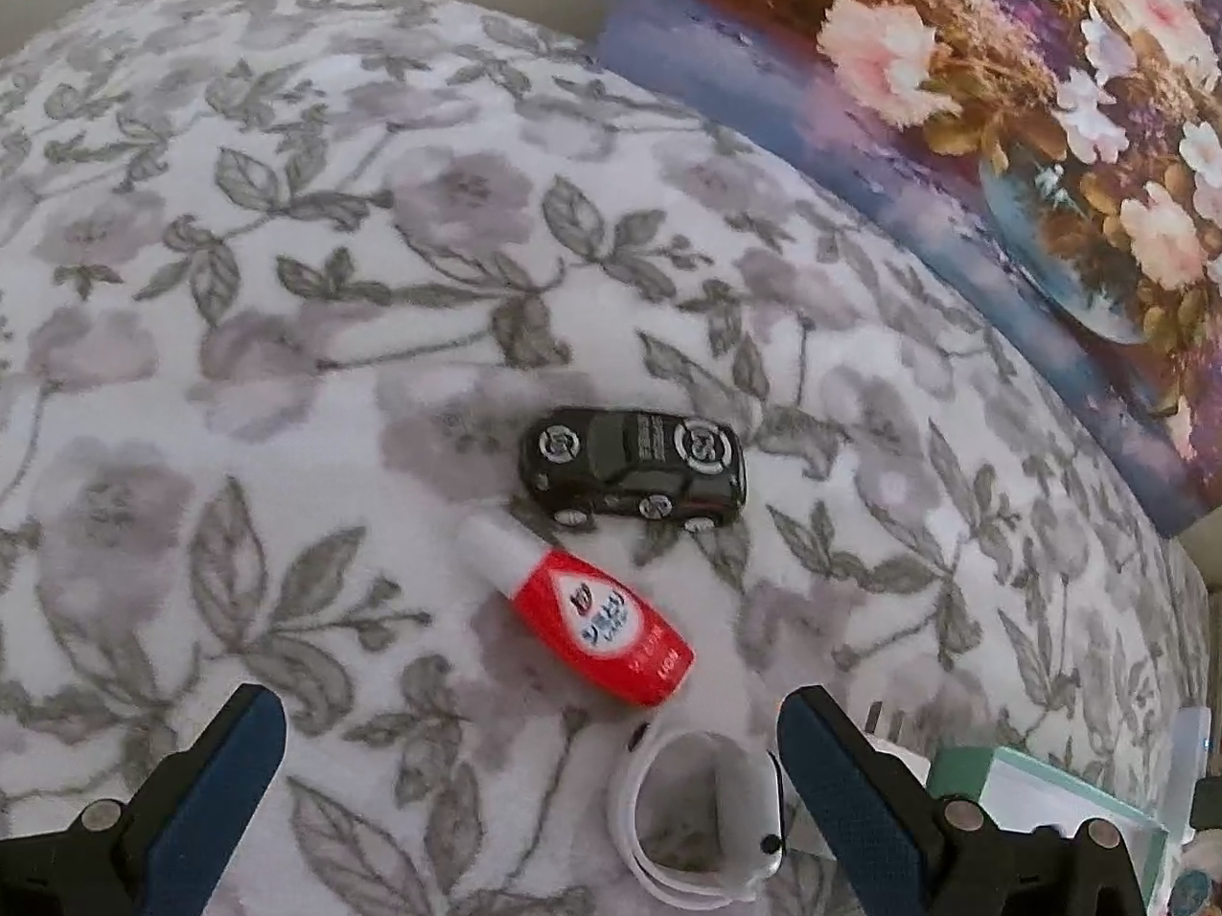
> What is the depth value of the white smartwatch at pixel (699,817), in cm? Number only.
16.2
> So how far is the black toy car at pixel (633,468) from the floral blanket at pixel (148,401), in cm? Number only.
16.2
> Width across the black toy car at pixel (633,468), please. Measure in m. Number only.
0.033
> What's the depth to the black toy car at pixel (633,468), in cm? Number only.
16.8
